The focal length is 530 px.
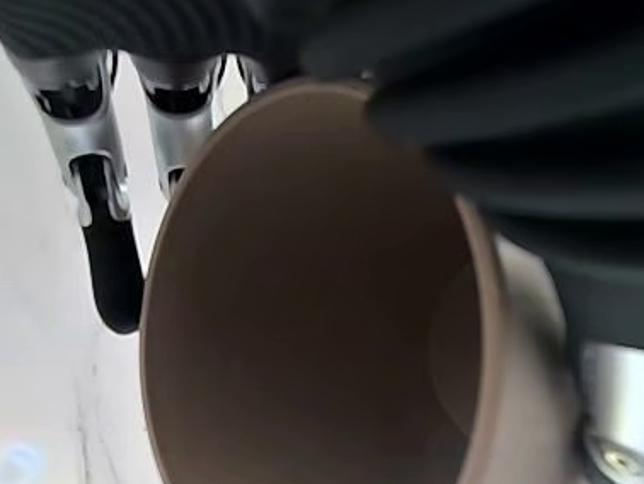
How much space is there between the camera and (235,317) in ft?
0.411

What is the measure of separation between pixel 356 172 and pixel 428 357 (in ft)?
0.198

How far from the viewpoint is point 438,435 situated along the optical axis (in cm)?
13.7

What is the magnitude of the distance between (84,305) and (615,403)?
2.291 ft

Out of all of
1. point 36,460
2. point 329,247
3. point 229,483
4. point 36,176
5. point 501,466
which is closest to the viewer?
point 501,466

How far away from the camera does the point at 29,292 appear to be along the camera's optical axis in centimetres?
63.4

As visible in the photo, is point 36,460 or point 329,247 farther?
point 36,460

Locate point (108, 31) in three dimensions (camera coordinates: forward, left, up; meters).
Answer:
(0.076, 0.030, 0.029)

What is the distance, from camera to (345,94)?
87 millimetres

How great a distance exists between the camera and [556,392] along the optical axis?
0.078 m

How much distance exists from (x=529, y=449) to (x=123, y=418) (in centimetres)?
66.2

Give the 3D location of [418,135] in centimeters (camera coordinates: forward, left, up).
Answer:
(6.2, -1.0, 1.1)

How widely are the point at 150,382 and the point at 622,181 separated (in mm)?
94

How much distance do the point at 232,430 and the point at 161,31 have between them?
0.083m

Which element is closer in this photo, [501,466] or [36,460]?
[501,466]

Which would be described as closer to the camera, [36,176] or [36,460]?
[36,460]

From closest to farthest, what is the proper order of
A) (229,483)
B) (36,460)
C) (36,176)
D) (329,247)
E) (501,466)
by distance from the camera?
1. (501,466)
2. (229,483)
3. (329,247)
4. (36,460)
5. (36,176)

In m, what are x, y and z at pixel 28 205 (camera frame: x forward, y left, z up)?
(0.684, 0.394, 0.050)

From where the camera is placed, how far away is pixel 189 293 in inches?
4.66

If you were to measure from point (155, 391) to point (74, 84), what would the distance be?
6.4 centimetres

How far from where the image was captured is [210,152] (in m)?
0.104

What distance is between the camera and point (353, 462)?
0.404ft

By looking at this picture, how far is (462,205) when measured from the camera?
0.070 m
